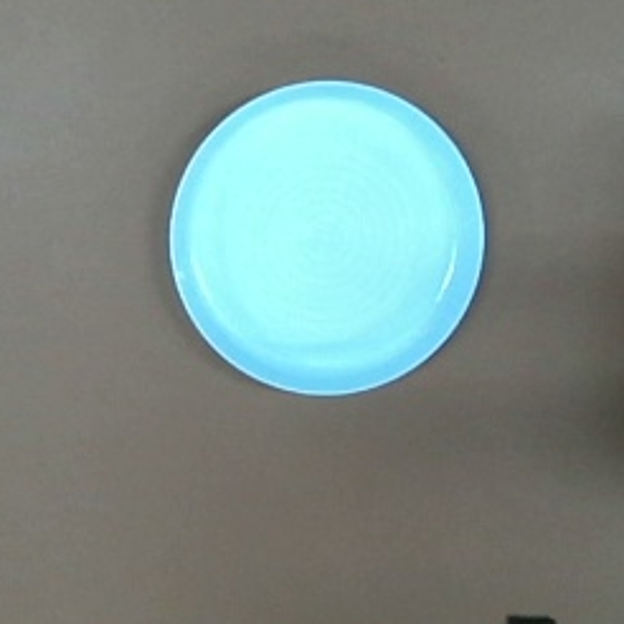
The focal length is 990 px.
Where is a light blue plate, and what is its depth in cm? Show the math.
Location: (325, 214)
Endpoints: (171, 238), (483, 238)
Span in the image = 483 - 171 = 312 px
True span: about 18.6 cm
Distance from the camera = focal length * true span / span in the image = 990 * 18.6 / 312 = 59.0 cm
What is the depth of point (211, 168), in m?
0.58
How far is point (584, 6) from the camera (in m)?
0.59
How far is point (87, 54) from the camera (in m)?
0.58
